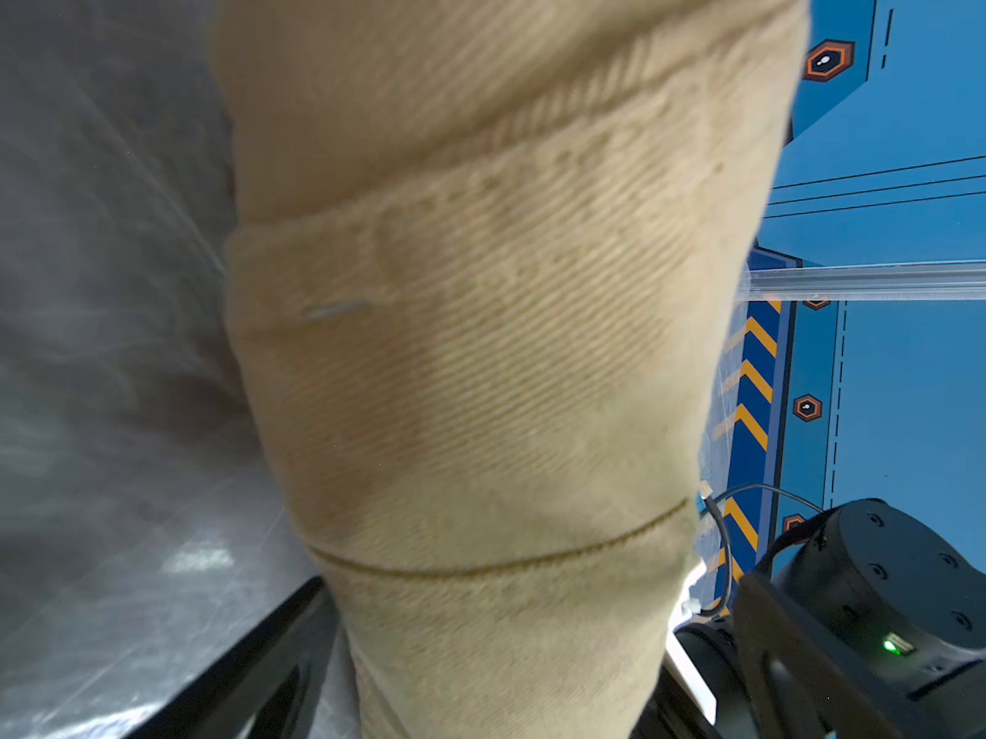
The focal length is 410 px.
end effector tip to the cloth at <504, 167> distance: 8.7cm
